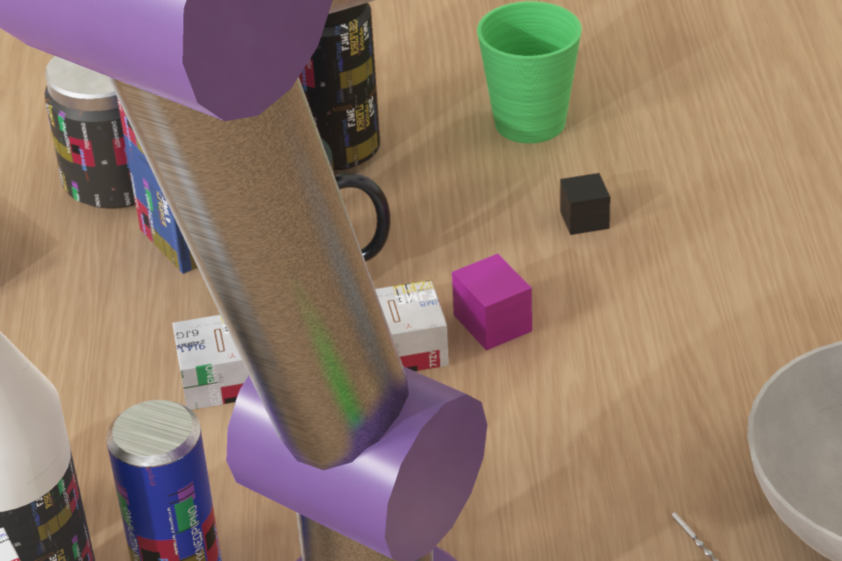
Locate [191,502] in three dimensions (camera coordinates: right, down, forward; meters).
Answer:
(-0.130, 0.126, 1.121)

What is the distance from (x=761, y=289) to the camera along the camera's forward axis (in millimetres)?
1383

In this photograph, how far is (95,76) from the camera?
143.8 centimetres

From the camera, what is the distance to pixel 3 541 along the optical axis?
0.991 metres

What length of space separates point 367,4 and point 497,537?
17.41 inches

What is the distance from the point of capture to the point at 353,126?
1.483 meters

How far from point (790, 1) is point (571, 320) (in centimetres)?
45.1

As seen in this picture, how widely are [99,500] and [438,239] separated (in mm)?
334

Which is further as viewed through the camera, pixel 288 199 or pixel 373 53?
pixel 373 53

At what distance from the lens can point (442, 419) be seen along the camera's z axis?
1003mm

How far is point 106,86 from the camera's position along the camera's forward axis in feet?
4.683

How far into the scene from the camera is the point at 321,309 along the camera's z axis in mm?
899

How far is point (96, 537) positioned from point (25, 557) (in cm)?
16.3

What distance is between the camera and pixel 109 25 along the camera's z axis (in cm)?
73.1

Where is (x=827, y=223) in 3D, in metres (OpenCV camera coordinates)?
(0.296, -0.041, 1.437)

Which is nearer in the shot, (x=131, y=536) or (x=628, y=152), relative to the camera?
(x=131, y=536)
